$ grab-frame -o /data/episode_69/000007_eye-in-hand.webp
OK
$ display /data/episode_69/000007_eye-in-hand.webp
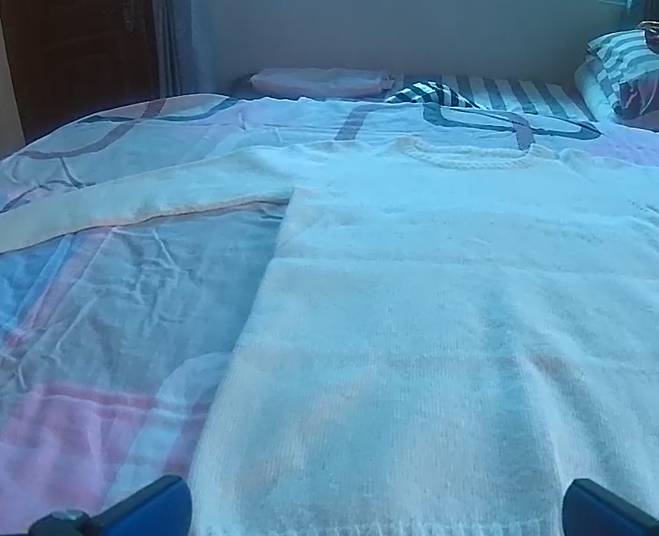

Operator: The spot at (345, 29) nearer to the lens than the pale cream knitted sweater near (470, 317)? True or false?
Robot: false
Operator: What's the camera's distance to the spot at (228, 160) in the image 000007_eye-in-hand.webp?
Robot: Approximately 2.2ft.
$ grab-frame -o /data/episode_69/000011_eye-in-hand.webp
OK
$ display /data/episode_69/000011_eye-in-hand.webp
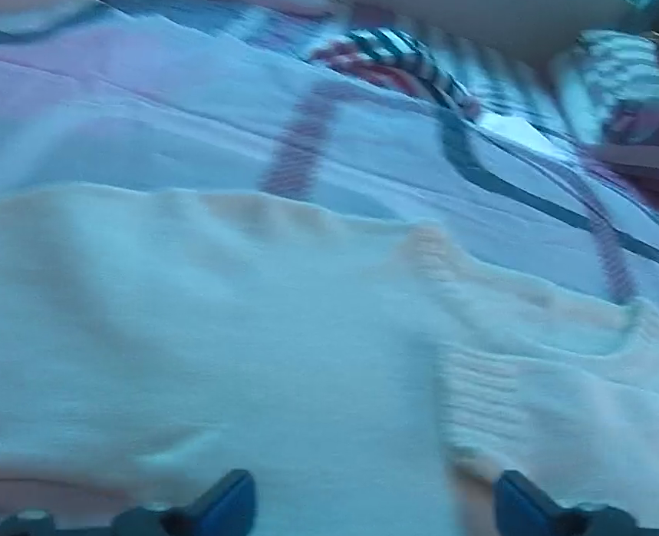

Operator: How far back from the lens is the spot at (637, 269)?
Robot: It's about 1.3ft away.
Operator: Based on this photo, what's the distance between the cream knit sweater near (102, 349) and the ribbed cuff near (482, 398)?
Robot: That's roughly 0.5ft.
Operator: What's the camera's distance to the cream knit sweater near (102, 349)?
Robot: 0.6ft from the camera.
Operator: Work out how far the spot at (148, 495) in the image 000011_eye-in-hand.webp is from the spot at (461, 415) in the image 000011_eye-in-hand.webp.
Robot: Best guess: 0.4ft.
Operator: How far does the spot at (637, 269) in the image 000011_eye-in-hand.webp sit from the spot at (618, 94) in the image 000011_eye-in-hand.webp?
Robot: ~3.9ft
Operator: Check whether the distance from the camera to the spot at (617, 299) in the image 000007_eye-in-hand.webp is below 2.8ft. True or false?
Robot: true
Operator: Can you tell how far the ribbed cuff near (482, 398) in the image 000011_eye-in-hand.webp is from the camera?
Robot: Around 0.8ft.
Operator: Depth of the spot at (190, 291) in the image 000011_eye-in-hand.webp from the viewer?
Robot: Close to 0.7ft.
